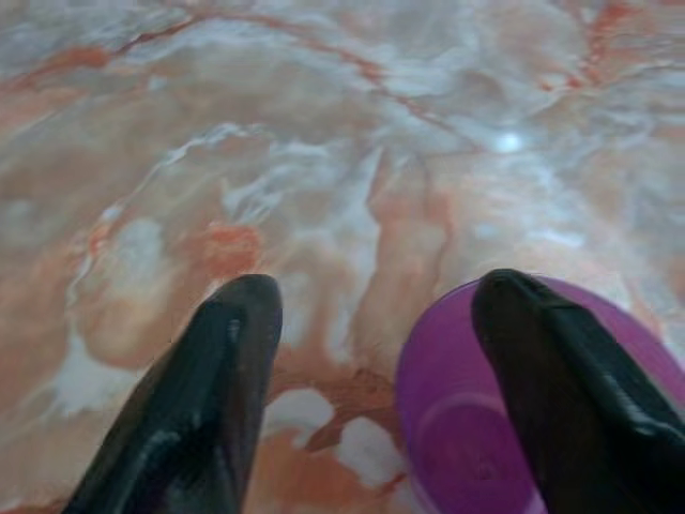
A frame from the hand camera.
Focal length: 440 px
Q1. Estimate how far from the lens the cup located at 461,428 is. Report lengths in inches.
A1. 4.3 in

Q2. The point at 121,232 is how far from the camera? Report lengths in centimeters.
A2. 24.9 cm

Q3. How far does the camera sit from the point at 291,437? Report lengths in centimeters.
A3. 17.6 cm

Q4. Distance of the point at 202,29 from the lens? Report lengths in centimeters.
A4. 40.0 cm

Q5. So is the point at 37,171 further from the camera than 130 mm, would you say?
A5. yep

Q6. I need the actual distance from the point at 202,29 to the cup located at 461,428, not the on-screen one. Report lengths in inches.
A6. 16.4 in

